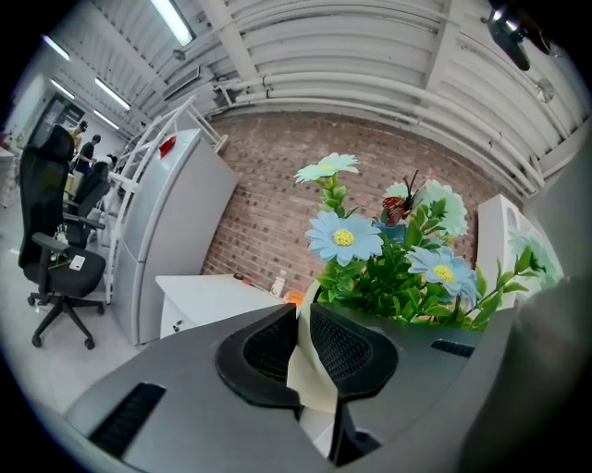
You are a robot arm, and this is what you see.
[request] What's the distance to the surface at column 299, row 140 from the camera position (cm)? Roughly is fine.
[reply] 114 cm
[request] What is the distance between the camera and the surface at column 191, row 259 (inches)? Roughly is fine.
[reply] 35 in
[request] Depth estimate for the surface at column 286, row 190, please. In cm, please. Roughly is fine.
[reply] 106 cm
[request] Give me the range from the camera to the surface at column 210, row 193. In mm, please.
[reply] 870 mm
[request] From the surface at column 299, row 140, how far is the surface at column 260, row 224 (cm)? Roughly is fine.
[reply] 85 cm
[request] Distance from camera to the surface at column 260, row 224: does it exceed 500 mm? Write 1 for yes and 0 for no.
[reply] 1
